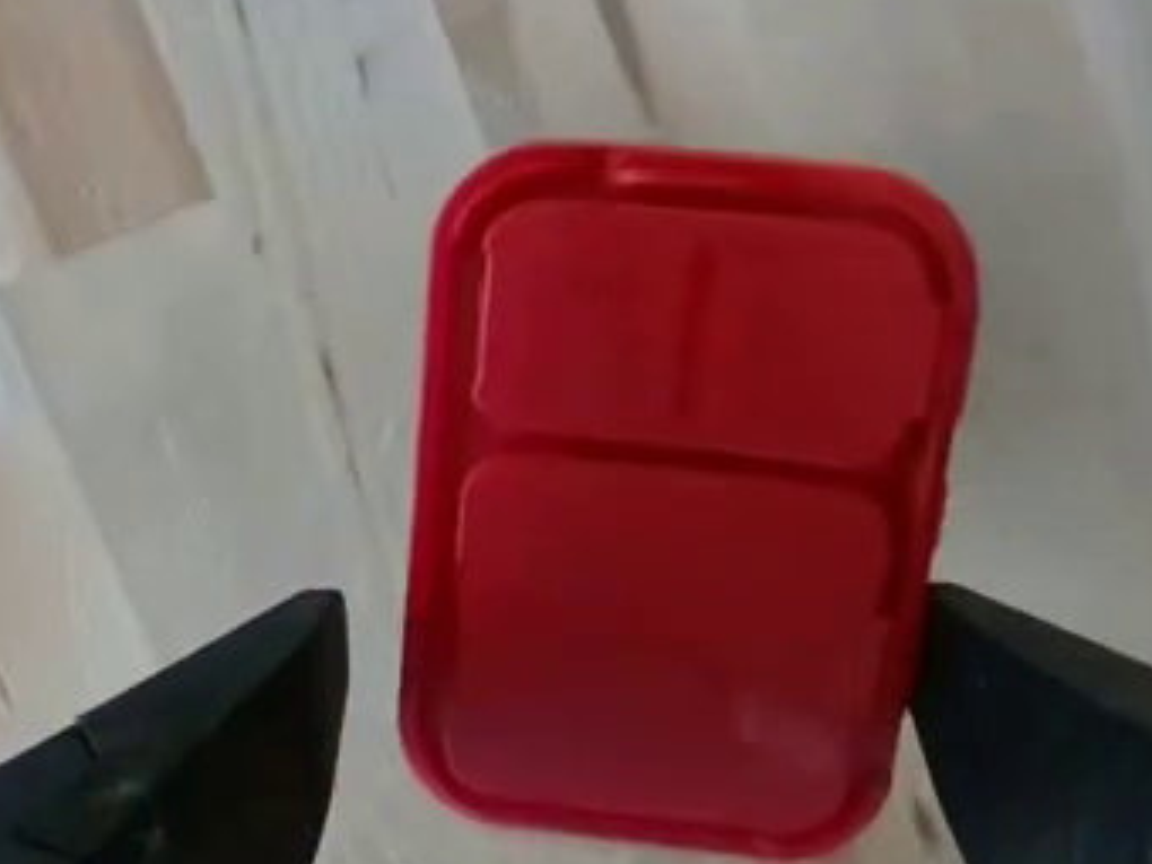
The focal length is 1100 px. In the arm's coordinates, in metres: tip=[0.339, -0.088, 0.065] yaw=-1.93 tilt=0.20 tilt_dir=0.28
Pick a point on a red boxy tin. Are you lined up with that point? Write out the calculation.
Red boxy tin: pixel (686, 492)
Where the gripper would land: (617, 630)
Offset right in the picture ≈ 0.007 m
Offset up in the picture ≈ 0.016 m
Picture right, in the arm's axes = (cos(yaw), sin(yaw)) = (cos(-1.93), sin(-1.93)) = (-0.352, -0.936)
Picture up, in the arm's axes = (-sin(yaw), cos(yaw)) = (0.936, -0.352)
Move = offset right × picture right + offset up × picture up = 0.007 × (-0.352, -0.936) + 0.016 × (0.936, -0.352) = (0.013, -0.012) m
New position = tip + move = (0.339, -0.088) + (0.013, -0.012) = (0.352, -0.100) m
Distance to move = √(0.013² + (-0.012)²) = 0.018 m
Lined up (within 0.02 m)? 0.018 < 0.02, so yes
